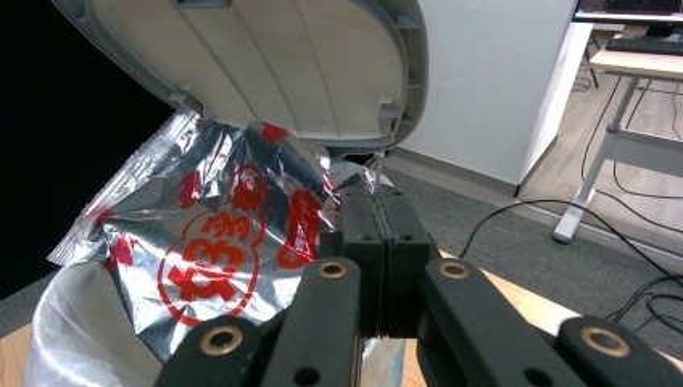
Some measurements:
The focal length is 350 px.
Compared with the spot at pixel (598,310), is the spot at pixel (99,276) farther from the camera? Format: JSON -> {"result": false}
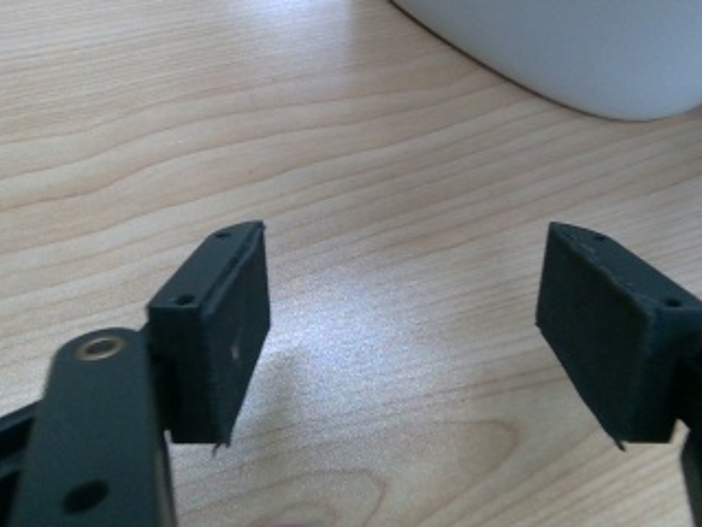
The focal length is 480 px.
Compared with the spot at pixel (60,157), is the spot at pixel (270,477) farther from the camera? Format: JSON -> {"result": false}
